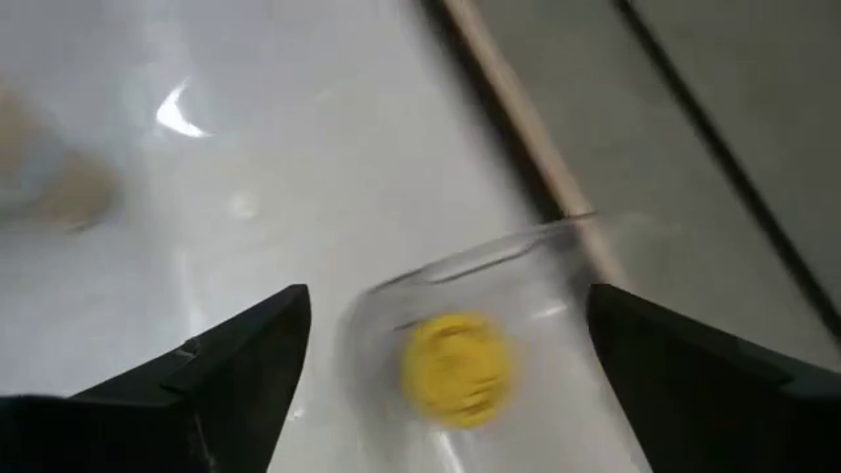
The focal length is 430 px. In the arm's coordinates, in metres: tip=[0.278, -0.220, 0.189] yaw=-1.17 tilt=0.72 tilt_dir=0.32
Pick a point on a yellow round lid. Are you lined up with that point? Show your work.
Yellow round lid: pixel (456, 359)
Spot straight below the gripper: (425, 347)
Gap right in the image ≈ 0.014 m
Gap up in the image ≈ -0.006 m
Image right, in the arm's axes = (cos(yaw), sin(yaw)) = (cos(-1.17), sin(-1.17)) = (0.390, -0.921)
Image up, in the arm's axes = (-sin(yaw), cos(yaw)) = (0.921, 0.390)
Move = gap right · image right + gap up · image up = 0.014 · (0.390, -0.921) + (-0.006) · (0.921, 0.390) = (0.000, -0.015) m
Target = tip + move = (0.278, -0.220) + (0.000, -0.015) = (0.278, -0.235) m
Length of the move = √(0.000² + (-0.015)²) = 0.015 m
Lined up (within 0.02 m)? 0.015 < 0.02, so yes
